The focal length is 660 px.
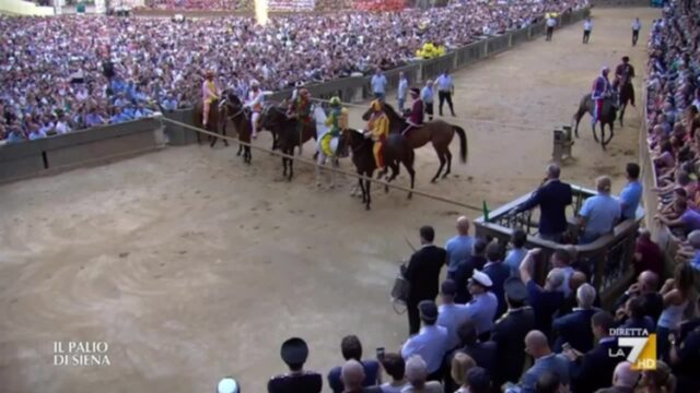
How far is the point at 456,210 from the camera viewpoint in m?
13.3

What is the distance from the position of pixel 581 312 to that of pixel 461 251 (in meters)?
2.26

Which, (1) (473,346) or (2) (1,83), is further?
(2) (1,83)

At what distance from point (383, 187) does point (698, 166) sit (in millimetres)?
6706

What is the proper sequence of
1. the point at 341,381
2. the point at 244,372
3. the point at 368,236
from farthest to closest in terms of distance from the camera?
the point at 368,236
the point at 244,372
the point at 341,381

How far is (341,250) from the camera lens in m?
11.5

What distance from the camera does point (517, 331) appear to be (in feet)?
18.5

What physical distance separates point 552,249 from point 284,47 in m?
23.9

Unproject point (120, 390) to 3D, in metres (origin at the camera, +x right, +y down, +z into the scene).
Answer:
(-2.69, 2.28, 7.68)

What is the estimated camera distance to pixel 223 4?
70250 mm

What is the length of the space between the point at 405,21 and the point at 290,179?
28463mm

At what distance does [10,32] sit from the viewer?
3838cm

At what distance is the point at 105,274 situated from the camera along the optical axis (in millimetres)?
10773

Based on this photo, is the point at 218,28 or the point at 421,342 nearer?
the point at 421,342

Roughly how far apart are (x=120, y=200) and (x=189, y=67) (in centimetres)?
1143

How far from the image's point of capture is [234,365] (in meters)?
8.15

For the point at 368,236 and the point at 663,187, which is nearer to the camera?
the point at 663,187

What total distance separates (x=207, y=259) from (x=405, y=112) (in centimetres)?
620

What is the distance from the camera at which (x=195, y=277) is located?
34.7 ft

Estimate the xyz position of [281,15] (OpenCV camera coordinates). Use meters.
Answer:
(-6.04, -15.98, 57.88)

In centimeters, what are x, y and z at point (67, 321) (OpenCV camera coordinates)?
(-400, 177, 927)

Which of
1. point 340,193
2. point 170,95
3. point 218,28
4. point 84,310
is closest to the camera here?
point 84,310

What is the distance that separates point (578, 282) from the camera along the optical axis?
6.15 meters
